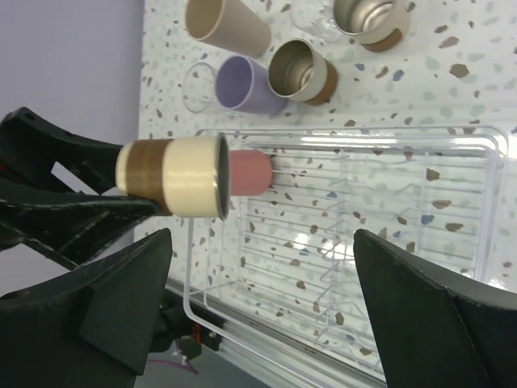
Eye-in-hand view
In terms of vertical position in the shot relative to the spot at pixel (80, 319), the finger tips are further up.
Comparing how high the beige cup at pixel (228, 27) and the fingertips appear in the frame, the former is higher.
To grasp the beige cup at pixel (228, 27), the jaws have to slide left.
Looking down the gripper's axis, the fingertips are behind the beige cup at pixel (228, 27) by 40.4 centimeters.
